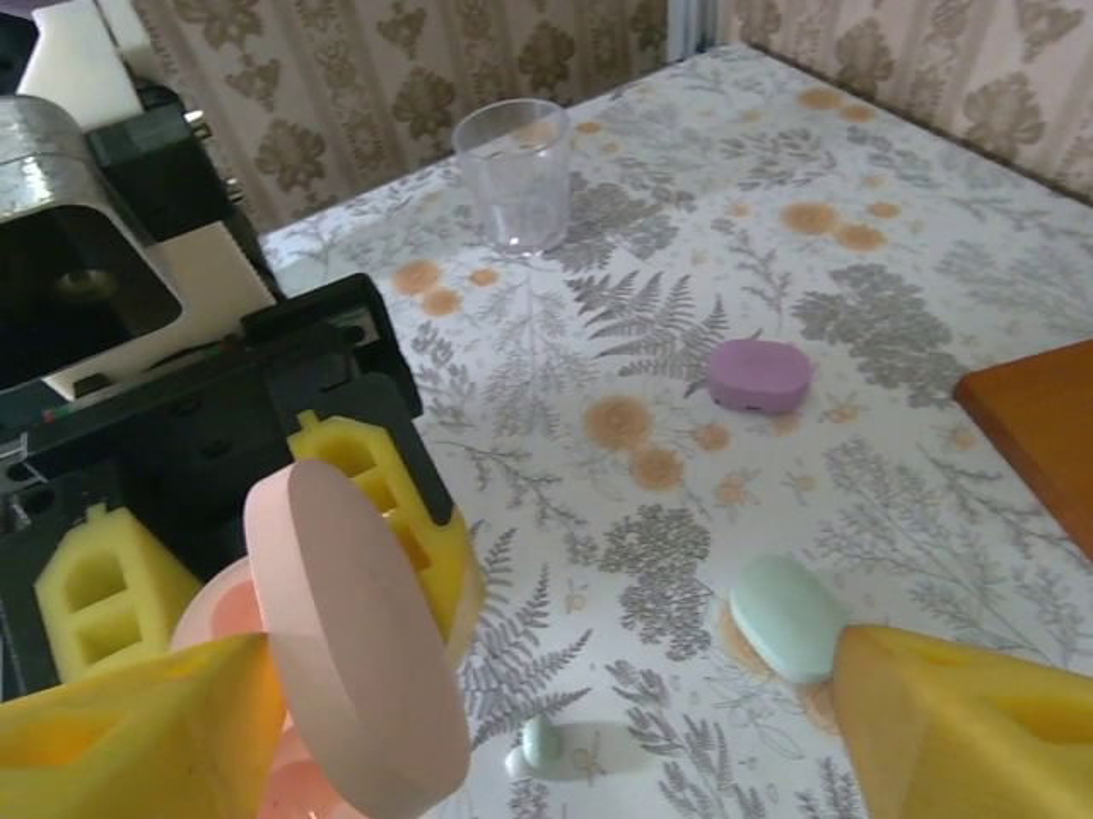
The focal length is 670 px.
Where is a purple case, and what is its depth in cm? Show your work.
Position in the image: (757, 376)
Edges: (707, 369), (808, 382)
Size in the image = √((808 - 707)² + (382 - 369)²) = 102 px
Physical size ≈ 5.7 cm
Depth = focal length · physical size / size in the image = 670 · 5.7 / 102 = 37.4 cm
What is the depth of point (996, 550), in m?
0.329
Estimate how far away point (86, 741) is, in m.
0.072
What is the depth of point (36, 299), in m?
0.105
